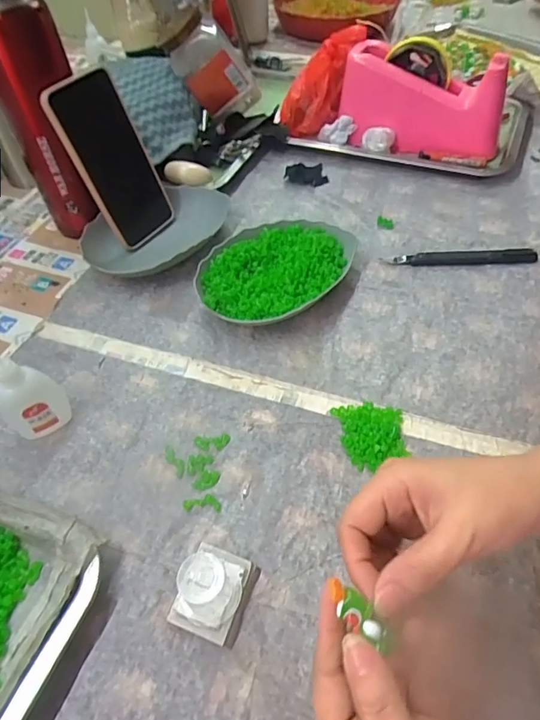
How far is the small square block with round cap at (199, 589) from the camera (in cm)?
28.3
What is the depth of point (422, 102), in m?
0.546
